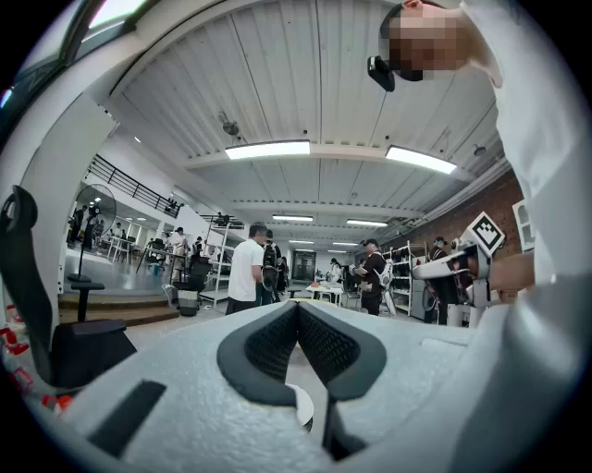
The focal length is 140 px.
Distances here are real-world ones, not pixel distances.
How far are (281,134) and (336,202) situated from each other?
90.46 inches

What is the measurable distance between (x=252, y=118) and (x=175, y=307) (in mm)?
3418

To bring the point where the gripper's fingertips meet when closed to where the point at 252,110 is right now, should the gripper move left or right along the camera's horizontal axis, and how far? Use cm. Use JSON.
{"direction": "left", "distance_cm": 57.0}

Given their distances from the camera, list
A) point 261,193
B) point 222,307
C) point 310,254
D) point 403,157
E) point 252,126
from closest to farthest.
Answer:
point 403,157 < point 252,126 < point 222,307 < point 261,193 < point 310,254

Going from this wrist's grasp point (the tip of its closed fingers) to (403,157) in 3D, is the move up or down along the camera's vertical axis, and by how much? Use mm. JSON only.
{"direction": "up", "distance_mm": 1048}

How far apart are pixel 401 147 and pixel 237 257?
2.335 meters

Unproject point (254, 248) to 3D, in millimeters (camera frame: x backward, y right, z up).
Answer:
(-1402, -431, -152)

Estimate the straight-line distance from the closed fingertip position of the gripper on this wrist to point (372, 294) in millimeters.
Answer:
2208

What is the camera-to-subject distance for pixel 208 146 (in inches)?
78.02

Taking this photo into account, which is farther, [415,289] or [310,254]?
[310,254]

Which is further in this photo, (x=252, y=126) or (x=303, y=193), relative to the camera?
(x=303, y=193)

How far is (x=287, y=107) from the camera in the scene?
54.17 inches

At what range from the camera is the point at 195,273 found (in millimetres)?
2592

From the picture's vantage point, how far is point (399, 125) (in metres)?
1.310

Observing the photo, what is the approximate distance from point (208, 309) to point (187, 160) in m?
3.111

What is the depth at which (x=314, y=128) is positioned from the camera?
164.7 cm

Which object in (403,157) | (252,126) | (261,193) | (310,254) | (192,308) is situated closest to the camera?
(403,157)

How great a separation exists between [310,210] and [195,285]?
132.13 inches

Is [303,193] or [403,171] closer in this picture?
[403,171]

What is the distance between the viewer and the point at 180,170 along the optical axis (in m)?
2.178

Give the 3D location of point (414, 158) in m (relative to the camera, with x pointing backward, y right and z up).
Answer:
(-1.380, 1.556, 0.990)

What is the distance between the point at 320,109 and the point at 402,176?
2034 millimetres

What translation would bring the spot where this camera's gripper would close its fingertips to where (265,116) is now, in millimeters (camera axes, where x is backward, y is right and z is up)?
(-1401, -415, 1601)

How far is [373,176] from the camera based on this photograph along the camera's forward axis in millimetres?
2426

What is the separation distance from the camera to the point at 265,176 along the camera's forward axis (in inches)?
111.04

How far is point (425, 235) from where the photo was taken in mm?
3279

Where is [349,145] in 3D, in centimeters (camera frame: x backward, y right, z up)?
(-182.2, 78.7, 132.3)
